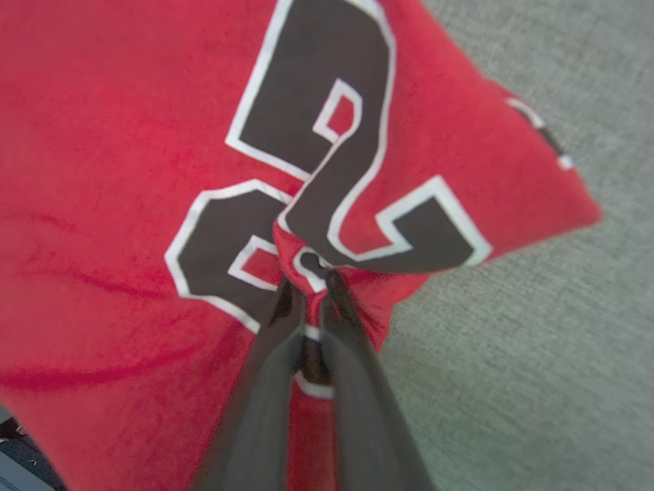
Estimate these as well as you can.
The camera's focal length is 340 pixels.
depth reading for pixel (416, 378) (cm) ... 9.9
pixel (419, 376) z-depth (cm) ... 9.9
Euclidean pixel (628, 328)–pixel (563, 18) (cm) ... 8.1
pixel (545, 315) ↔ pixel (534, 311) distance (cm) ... 0.3
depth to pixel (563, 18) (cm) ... 8.7
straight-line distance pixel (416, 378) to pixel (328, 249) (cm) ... 4.9
